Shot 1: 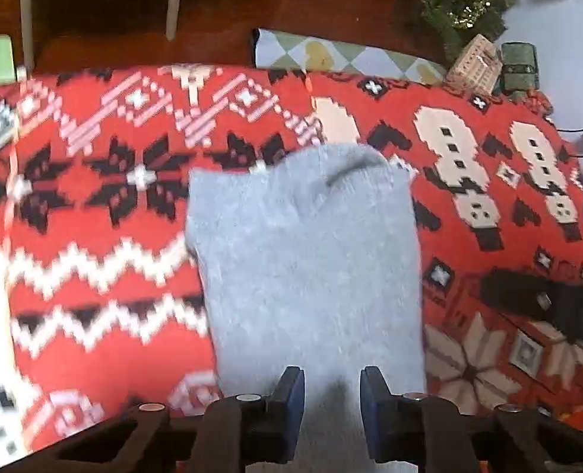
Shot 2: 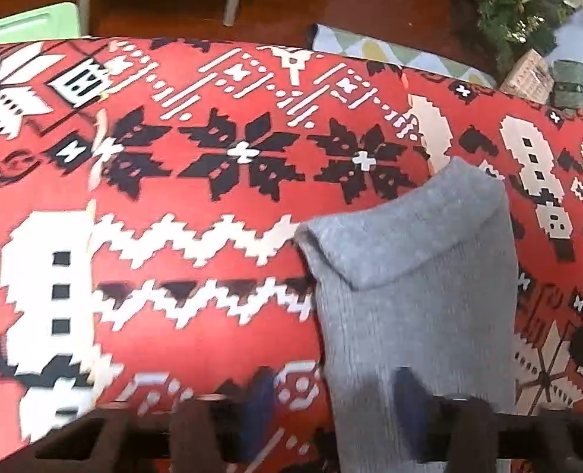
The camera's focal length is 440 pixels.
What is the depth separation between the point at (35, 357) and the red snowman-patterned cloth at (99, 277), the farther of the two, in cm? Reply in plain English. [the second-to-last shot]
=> Roughly 3.1 centimetres.
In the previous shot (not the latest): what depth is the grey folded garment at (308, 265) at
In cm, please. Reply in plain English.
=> The grey folded garment at (308, 265) sits about 23.9 centimetres away.
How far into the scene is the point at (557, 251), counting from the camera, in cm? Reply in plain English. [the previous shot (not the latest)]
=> It's roughly 36.4 centimetres from the lens.
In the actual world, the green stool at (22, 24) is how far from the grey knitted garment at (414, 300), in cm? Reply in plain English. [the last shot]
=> They're about 56.1 centimetres apart.
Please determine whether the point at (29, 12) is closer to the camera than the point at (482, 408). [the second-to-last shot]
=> nope
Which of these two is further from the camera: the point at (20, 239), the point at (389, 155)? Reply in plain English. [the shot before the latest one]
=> The farther one is the point at (389, 155).
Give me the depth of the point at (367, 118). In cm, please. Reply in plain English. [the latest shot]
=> Roughly 30.5 centimetres.
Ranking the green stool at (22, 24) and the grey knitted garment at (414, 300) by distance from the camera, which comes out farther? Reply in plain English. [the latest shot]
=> The green stool.
